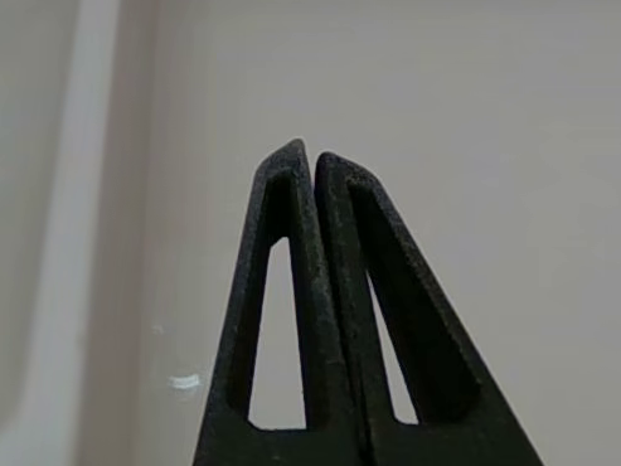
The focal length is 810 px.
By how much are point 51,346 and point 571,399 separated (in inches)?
6.68

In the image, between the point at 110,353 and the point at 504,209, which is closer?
the point at 110,353

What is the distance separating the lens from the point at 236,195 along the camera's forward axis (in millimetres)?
317

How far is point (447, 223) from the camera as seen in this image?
31.3cm

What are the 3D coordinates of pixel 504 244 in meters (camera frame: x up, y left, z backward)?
(-0.004, -0.072, -0.308)

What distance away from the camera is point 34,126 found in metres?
0.342

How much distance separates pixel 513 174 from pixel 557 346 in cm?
7.3

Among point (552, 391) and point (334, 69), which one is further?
point (334, 69)

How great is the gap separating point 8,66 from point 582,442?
29.0 cm

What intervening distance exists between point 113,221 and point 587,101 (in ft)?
0.674

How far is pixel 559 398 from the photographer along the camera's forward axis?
277mm

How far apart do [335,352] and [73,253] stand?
0.542ft

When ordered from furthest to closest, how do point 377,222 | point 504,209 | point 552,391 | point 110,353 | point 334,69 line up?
point 334,69 → point 504,209 → point 552,391 → point 110,353 → point 377,222

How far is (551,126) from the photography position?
1.111 ft

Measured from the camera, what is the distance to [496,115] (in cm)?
34.1

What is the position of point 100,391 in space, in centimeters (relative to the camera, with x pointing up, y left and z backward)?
(-4.5, 6.1, -23.0)

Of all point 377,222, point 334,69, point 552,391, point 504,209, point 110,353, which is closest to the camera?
point 377,222

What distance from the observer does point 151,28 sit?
0.351 metres

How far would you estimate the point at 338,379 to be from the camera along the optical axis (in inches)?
3.47

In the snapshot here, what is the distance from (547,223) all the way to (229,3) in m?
0.175

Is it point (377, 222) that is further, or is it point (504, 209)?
point (504, 209)

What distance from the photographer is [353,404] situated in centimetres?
8.6

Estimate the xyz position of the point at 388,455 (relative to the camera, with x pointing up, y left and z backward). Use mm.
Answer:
(-21, -7, -80)
